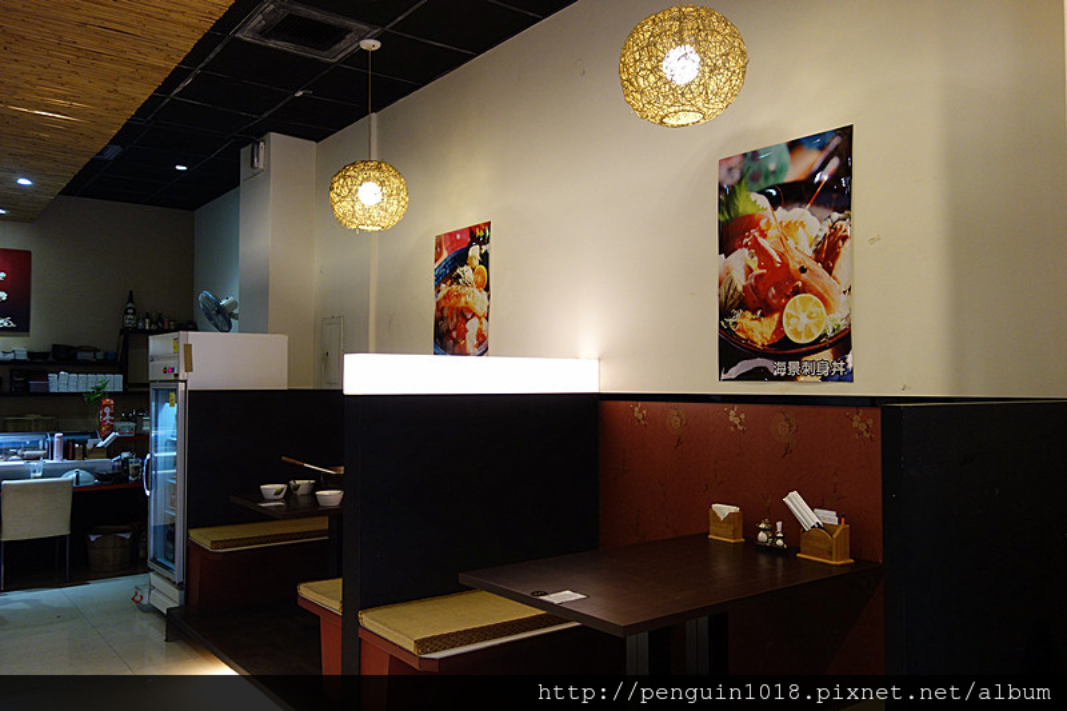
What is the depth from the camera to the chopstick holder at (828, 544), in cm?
286.0
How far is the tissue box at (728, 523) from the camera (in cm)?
321.6
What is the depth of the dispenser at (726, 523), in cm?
321.6
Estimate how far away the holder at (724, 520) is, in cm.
321.6
